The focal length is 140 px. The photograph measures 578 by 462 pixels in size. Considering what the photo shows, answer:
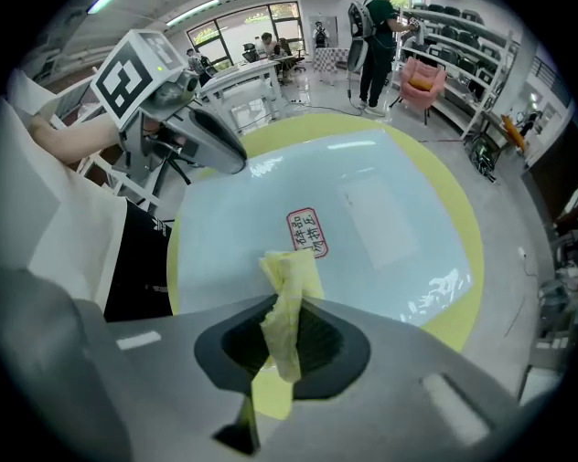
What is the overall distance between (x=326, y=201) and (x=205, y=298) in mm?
158

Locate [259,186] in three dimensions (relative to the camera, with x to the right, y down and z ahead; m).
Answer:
(-0.034, -0.051, 0.151)

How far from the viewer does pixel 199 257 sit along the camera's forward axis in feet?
0.442

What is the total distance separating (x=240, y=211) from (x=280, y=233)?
0.052 meters

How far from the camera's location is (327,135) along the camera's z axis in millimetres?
246

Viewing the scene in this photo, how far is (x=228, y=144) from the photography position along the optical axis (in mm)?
147

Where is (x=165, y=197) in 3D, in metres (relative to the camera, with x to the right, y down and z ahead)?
(-1.637, -0.437, 1.436)

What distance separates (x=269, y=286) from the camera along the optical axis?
12.4cm

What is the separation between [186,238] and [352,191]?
0.198 metres

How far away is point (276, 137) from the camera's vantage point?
0.884ft

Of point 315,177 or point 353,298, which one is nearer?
point 353,298

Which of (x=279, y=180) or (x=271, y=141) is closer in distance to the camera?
(x=279, y=180)

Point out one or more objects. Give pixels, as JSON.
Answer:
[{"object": "yellow cloth", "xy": [288, 271]}]

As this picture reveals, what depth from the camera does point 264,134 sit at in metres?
0.281

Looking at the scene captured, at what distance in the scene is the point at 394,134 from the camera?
0.223 meters

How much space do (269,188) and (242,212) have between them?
0.128ft

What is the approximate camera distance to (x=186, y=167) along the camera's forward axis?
154.1cm

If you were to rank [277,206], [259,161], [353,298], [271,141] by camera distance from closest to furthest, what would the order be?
[353,298] → [277,206] → [259,161] → [271,141]
